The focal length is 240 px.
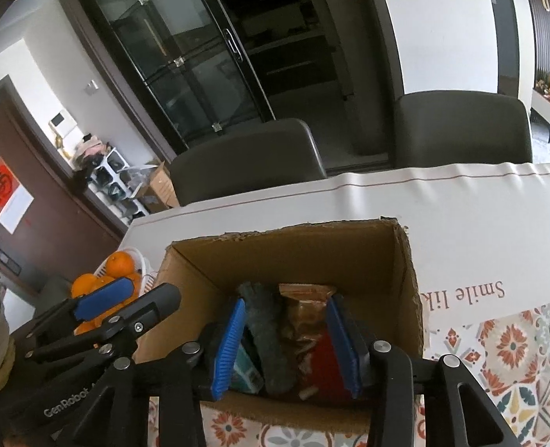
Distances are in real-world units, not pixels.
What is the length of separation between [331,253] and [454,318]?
0.185 m

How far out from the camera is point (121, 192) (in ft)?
4.970

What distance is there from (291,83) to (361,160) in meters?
1.800

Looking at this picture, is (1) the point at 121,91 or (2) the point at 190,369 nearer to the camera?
(2) the point at 190,369

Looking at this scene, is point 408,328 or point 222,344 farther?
point 408,328

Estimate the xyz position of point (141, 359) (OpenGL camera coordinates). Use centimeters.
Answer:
(-12.7, -12.3, -17.2)

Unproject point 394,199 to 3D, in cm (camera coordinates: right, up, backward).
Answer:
(19.5, 4.1, -36.0)

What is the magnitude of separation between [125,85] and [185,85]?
16.37 inches

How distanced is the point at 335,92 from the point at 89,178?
256.0cm

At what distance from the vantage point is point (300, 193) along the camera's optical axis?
452 millimetres

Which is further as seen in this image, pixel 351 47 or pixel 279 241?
pixel 351 47

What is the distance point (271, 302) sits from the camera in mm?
273

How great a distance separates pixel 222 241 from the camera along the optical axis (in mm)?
222

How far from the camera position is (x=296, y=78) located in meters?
2.603

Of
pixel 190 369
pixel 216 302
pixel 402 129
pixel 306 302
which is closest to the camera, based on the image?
pixel 190 369

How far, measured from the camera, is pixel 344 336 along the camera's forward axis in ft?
0.268

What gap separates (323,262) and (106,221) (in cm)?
203.2

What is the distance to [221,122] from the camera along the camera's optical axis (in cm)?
137.6

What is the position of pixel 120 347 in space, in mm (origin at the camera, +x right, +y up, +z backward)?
(-66, -50, -76)

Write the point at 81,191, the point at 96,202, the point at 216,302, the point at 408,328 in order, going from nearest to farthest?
the point at 408,328 → the point at 216,302 → the point at 81,191 → the point at 96,202

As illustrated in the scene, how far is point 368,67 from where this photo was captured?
1058 millimetres

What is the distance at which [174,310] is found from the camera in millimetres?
131

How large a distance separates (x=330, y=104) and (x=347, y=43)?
1.292m
